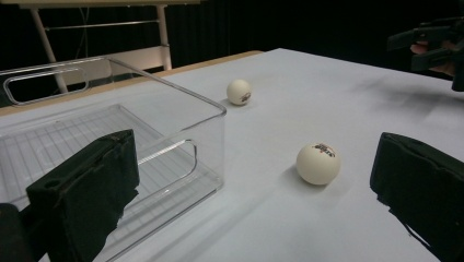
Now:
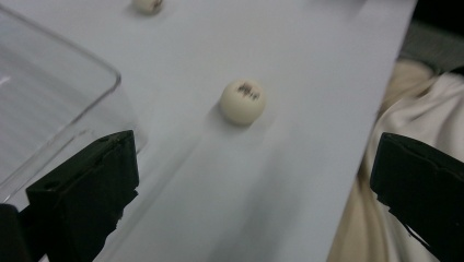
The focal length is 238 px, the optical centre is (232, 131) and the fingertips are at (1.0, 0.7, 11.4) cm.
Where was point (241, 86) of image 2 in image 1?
[317, 145]
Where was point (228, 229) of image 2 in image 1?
out of view
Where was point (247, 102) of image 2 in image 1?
[324, 157]
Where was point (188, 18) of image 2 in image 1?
[269, 109]
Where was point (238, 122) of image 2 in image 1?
[312, 183]
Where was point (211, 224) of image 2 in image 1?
out of view
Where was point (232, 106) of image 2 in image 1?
[308, 162]
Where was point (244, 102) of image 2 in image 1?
[321, 157]
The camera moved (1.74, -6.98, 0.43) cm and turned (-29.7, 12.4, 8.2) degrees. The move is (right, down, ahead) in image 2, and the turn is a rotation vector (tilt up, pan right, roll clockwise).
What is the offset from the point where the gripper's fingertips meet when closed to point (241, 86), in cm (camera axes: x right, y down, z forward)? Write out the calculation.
In image 1: (317, 145)
Lens distortion: small
With the camera's turn undone = (317, 145) rotated by (29.7, -12.4, -8.2) degrees = (260, 6)
Shift in y = 6 - 86 = -80 px
Pixels from centre = 6 - 131 = -125 px
Depth = (focal length × move down - pixels from centre × move ahead) / shift = (238 × (-6.98) - (-125) × 0.43) / (-80) = (-1661.24 - (-53.75)) / (-80) = -1607.49 / (-80) = 20.1 cm
Right of the camera = (x - centre x) × depth / focal length = (241 - 232) × 20.1 / 238 = 0.8 cm
Down from the camera = (y - centre y) × depth / focal length = (86 - 131) × 20.1 / 238 = -3.8 cm
Offset = (right, down, depth) - fingertips = (0.8, -3.8, 20.1) - (1.0, 0.7, 11.4) = (-0.2, -4.5, 8.7) cm
Between the fingers? no
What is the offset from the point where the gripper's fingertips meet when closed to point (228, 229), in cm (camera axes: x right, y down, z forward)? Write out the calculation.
In image 1: out of view, so can't triangulate
Depth by eye ≈ 18.1 cm
Right of the camera = (x - centre x) × depth / focal length = (228 - 232) × 18.1 / 238 = -0.3 cm
Down from the camera = (y - centre y) × depth / focal length = (229 - 131) × 18.1 / 238 = 7.5 cm
Offset = (right, down, depth) - fingertips = (-0.3, 7.5, 18.1) - (1.0, 0.7, 11.4) = (-1.3, 6.8, 6.7) cm
Between the fingers? no
